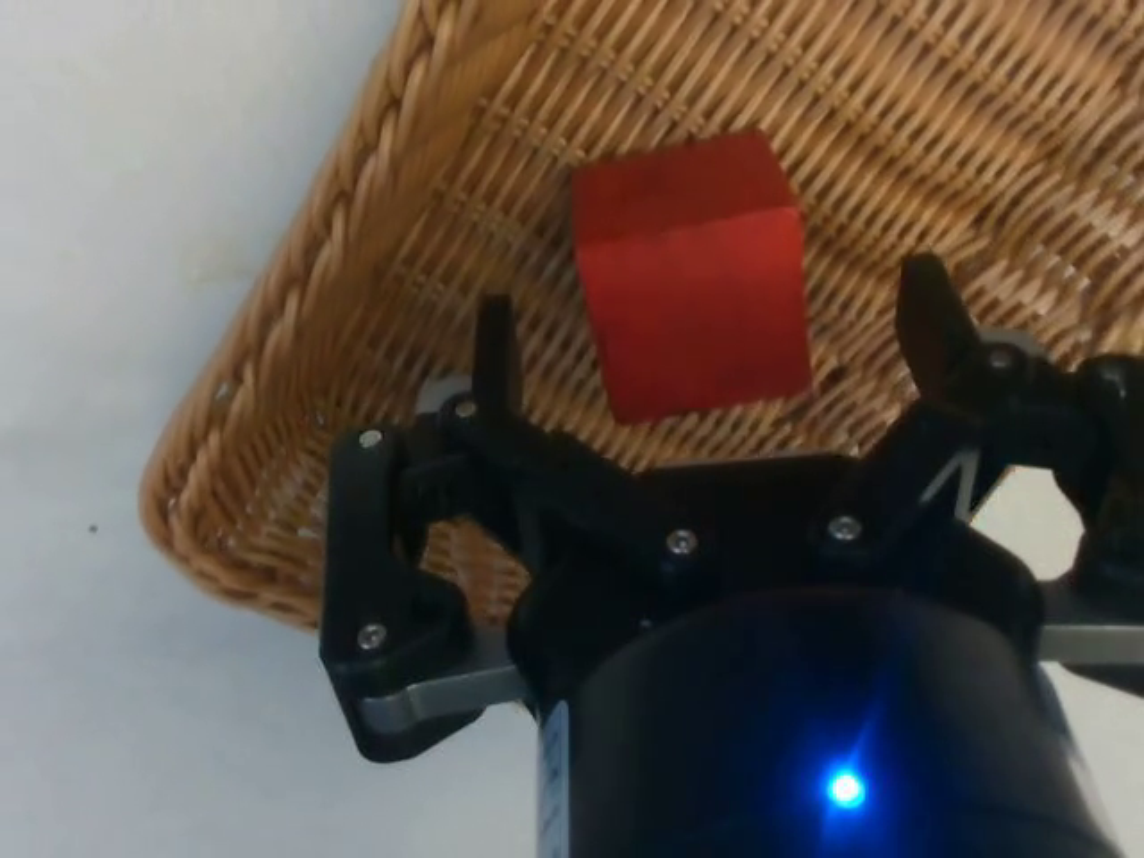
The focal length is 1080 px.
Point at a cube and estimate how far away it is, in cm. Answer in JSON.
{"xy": [689, 272], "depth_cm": 23.8}
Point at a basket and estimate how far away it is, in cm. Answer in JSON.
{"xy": [304, 322], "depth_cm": 25.5}
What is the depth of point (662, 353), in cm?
25.0
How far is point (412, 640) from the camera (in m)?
0.141
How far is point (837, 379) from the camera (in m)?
0.319
